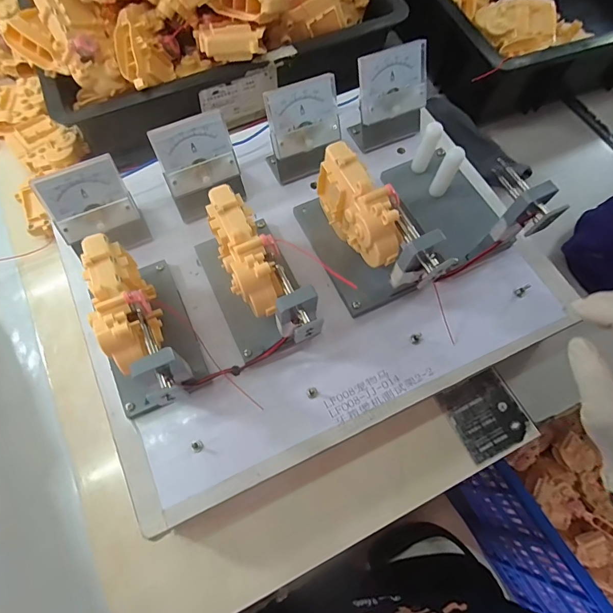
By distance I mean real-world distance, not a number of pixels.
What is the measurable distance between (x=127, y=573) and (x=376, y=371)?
0.270m

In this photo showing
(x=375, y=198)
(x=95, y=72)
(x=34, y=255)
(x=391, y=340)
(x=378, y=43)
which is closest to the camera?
(x=375, y=198)

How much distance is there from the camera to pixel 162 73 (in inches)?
16.52

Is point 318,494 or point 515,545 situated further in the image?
point 515,545

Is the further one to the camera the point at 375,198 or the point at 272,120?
the point at 272,120

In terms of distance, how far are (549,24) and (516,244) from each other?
31.1cm

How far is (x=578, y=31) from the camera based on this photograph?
1.735ft

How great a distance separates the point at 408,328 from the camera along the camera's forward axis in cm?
34.0

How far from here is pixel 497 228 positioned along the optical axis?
0.328 meters

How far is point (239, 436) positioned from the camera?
303 mm

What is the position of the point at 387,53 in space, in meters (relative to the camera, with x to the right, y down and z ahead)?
(0.071, -0.225, 0.356)

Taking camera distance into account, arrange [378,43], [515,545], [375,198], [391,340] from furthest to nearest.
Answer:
1. [515,545]
2. [378,43]
3. [391,340]
4. [375,198]

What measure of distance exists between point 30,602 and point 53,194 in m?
0.334

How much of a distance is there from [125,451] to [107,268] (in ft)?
0.458

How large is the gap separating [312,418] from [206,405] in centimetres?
8.5

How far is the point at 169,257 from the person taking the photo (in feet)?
1.168

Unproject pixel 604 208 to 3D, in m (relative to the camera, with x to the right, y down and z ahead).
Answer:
(0.324, -0.106, 0.449)

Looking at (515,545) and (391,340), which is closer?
(391,340)

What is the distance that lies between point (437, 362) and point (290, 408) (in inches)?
4.94

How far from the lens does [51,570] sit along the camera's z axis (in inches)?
12.76

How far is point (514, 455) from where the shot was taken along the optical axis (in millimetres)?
893

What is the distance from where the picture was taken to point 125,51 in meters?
0.390

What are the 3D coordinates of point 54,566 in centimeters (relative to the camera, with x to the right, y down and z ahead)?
(-21.6, 22.3, 32.5)
